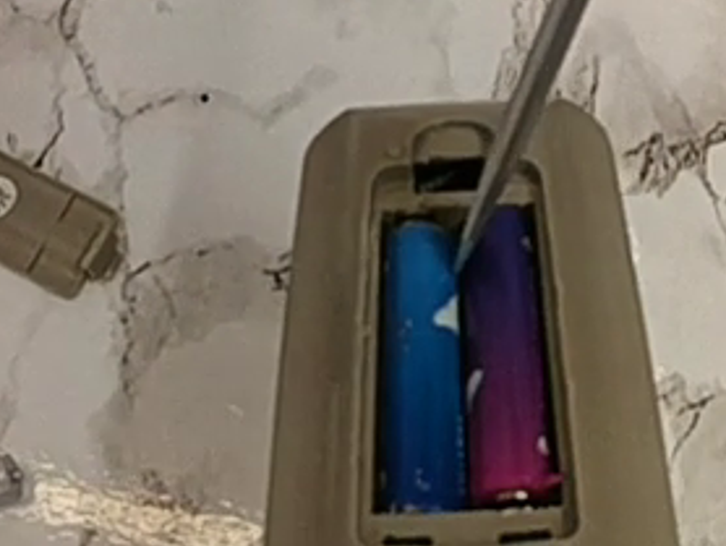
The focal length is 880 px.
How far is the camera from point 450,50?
0.23 meters

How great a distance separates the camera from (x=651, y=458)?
94 mm

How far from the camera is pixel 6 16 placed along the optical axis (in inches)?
8.63

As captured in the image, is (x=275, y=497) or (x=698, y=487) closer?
(x=275, y=497)

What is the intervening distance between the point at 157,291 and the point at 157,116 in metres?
0.04

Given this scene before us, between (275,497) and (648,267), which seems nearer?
(275,497)

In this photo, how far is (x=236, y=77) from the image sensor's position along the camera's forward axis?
21.9cm

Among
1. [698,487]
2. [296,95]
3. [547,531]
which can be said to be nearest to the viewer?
[547,531]

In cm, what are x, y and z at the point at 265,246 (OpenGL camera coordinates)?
(-2.3, 0.6, -20.4)

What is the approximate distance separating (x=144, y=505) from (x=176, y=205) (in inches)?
2.74

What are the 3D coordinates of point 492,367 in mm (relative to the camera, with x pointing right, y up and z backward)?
(15, -11, -102)

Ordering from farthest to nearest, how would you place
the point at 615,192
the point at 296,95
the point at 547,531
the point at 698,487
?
the point at 296,95 > the point at 698,487 > the point at 615,192 > the point at 547,531

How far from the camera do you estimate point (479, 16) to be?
232mm

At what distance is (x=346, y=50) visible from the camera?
0.23 meters

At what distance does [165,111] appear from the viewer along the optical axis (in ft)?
0.70

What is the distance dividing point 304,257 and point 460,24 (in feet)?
0.44

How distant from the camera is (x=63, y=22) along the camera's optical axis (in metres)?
0.22

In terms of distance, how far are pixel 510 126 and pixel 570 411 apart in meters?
0.04

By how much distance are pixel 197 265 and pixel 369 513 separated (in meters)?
0.12

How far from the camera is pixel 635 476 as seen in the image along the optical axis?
3.63 inches

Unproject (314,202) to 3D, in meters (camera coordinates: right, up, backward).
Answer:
(-0.007, 0.010, -0.121)

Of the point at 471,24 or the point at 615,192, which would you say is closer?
the point at 615,192

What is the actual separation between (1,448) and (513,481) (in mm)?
133
